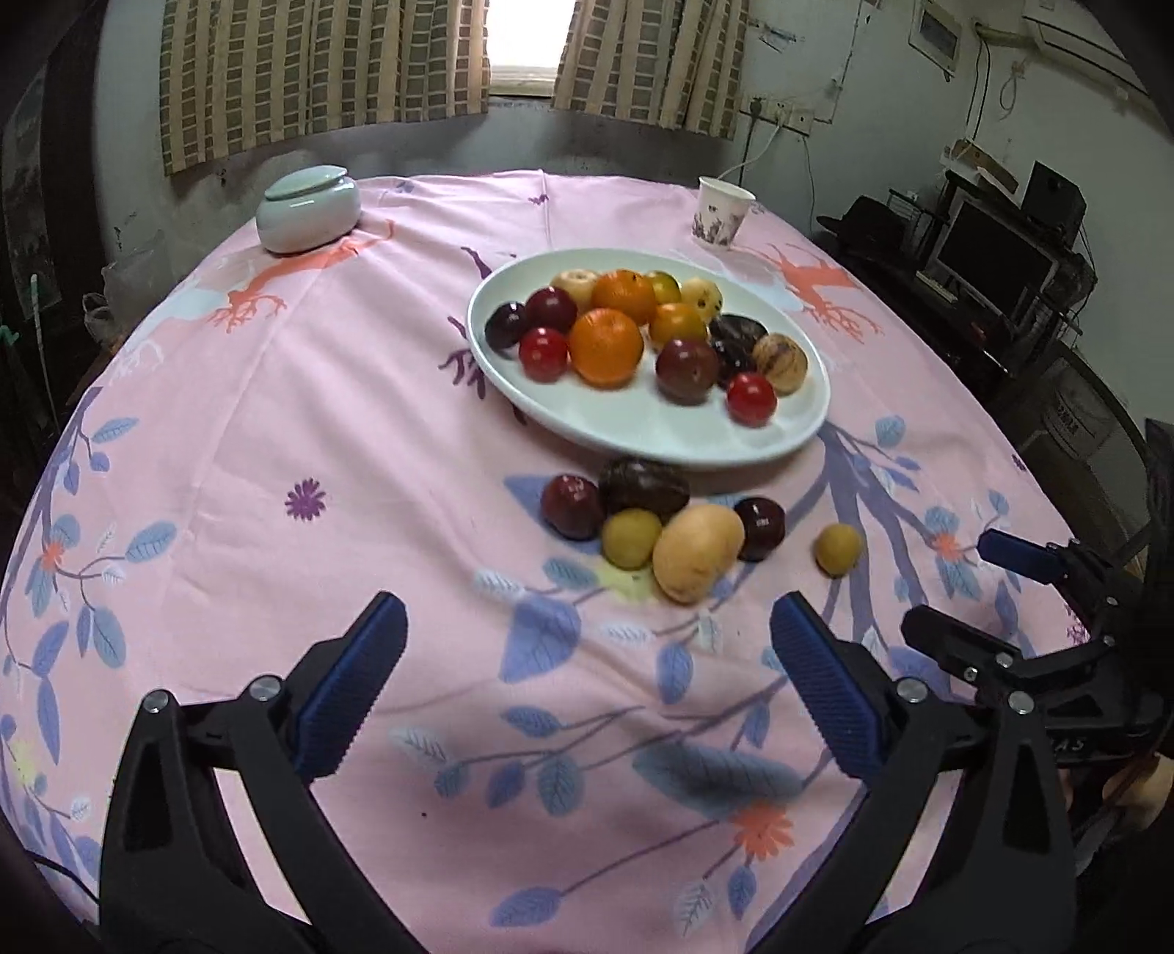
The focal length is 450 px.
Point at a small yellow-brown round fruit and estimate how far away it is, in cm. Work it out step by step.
Position in the image: (633, 531)
Edge pixels: (616, 567), (640, 509)
Span in the image = √((640 − 616)² + (567 − 509)²) = 63 px
Actual span ≈ 2.9 cm
Distance from the camera = focal length × actual span ÷ span in the image = 450 × 2.9 ÷ 63 = 20.7 cm
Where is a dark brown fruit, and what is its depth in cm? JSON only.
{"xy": [764, 521], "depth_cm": 21.0}
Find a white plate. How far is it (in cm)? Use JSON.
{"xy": [629, 419], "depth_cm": 26.9}
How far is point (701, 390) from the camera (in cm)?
27.2
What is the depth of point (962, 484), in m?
0.275
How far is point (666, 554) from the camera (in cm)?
18.5
